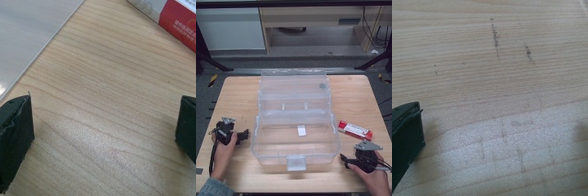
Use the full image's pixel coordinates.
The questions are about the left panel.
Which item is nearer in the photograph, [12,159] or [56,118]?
[12,159]

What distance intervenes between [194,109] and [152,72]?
5.0cm

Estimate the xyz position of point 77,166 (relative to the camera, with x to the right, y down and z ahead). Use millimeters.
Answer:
(-10, 34, 96)

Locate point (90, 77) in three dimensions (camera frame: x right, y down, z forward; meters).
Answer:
(-0.005, -0.013, 0.121)

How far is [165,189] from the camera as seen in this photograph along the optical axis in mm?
93

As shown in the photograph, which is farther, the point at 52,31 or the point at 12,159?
the point at 52,31

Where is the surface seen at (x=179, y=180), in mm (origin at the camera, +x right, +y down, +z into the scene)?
(39, 40, 95)

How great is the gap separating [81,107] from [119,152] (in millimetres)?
32

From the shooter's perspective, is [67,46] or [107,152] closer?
[107,152]

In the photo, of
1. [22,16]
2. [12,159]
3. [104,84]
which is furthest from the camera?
[22,16]

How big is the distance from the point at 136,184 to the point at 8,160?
6.0 centimetres

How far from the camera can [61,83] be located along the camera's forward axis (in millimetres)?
118

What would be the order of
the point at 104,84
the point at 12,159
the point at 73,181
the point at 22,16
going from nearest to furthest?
the point at 12,159 < the point at 73,181 < the point at 104,84 < the point at 22,16

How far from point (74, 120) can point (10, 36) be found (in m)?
0.08

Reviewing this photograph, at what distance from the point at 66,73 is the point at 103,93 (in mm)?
27

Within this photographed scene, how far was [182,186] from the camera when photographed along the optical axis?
0.09 m

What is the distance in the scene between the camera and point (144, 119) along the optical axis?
4.31 inches

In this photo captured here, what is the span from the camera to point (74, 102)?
0.369 feet

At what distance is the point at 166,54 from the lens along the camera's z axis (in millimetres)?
133

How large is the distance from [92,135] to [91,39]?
70mm

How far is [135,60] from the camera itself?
5.10 inches

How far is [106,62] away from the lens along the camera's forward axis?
5.01 inches

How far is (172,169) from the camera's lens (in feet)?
0.32
